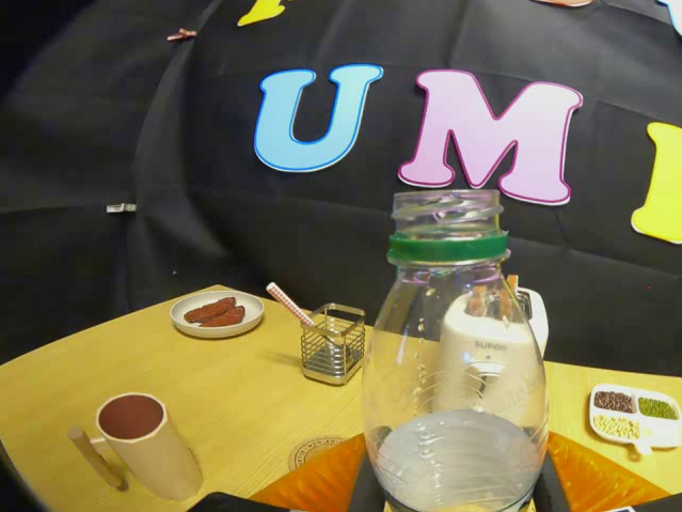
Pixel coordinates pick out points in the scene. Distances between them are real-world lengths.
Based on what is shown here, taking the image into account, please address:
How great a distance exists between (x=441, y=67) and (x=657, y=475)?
915 mm

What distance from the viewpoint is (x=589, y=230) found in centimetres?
55.8

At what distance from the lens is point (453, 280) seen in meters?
0.08

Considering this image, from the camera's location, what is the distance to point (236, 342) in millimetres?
609

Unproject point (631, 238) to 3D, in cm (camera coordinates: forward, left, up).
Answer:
(51.8, -56.3, 5.6)

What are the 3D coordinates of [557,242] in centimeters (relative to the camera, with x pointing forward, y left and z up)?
(58.9, -41.7, 4.0)

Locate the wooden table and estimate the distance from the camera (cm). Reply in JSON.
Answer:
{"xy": [238, 403], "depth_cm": 41.9}

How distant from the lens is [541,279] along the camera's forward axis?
60.9 centimetres

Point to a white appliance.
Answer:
(534, 313)

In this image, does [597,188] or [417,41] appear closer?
[597,188]

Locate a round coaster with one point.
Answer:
(314,450)

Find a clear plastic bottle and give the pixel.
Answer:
(453, 359)

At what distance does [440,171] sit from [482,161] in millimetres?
90

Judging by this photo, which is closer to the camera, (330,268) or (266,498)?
(266,498)

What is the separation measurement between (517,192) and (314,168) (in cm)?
45.5

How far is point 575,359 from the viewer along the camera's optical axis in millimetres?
587

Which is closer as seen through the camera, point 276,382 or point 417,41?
point 276,382

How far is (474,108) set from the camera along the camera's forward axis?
63.6cm

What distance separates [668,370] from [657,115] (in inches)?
27.08

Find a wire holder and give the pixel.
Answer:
[335,342]

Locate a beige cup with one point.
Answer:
[148,445]

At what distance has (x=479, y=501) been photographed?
73 millimetres

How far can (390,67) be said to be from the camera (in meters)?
0.71
